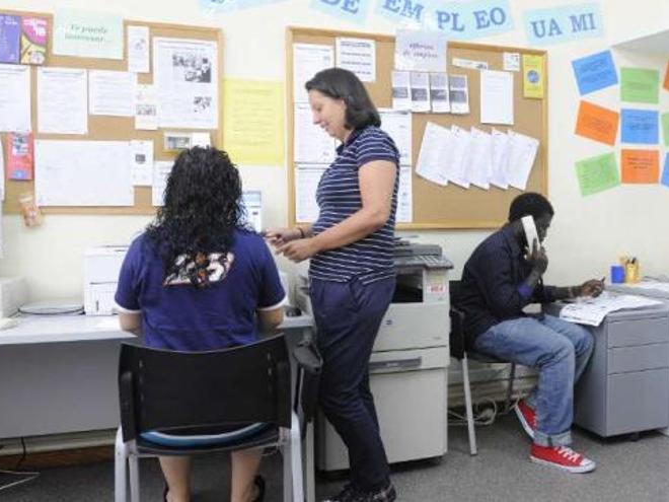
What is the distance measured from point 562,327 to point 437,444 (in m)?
0.79

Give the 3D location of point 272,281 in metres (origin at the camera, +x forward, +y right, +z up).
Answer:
(1.66, -0.17, -0.08)

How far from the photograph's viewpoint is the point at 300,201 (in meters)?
2.81

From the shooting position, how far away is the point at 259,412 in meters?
1.48

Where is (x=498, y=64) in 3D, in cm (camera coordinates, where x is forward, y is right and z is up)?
(309, 84, 96)

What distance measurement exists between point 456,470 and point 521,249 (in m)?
0.95

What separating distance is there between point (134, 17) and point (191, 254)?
5.07ft

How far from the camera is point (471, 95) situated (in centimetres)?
306

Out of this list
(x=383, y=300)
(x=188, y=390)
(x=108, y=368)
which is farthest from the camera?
(x=108, y=368)

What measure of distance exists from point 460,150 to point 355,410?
155cm

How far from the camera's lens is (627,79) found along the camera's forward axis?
3365 mm

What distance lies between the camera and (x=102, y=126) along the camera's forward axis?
102 inches

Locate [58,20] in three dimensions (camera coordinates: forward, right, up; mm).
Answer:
(2534, -1116, 932)

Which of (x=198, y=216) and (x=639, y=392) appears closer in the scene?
(x=198, y=216)

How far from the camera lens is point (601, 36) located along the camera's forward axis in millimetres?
3298

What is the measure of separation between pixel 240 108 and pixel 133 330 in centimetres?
134

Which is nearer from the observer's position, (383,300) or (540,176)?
(383,300)

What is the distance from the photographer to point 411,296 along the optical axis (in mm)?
2476

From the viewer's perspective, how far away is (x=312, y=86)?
1.96 meters

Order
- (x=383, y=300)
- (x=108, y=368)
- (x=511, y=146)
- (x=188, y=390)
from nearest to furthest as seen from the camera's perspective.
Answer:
(x=188, y=390) → (x=383, y=300) → (x=108, y=368) → (x=511, y=146)

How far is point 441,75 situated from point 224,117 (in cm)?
109

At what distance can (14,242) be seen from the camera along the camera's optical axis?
254 cm

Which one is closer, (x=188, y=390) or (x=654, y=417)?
(x=188, y=390)
